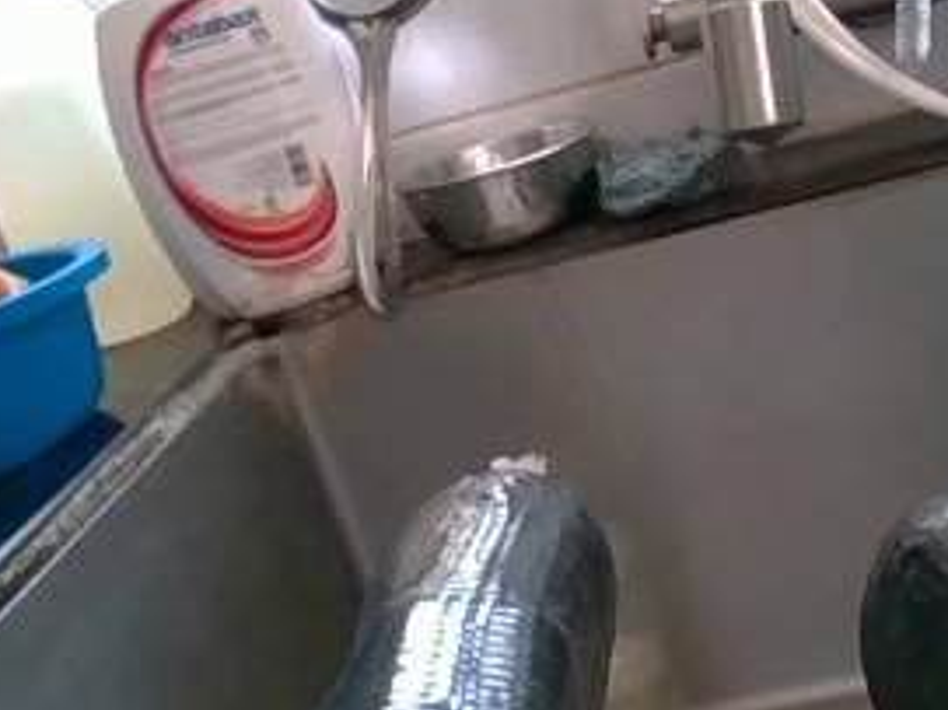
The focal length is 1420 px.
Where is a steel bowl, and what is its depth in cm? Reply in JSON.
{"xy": [508, 190], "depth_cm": 53.8}
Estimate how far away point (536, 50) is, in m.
0.56
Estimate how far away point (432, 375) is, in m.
0.56
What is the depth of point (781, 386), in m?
0.56
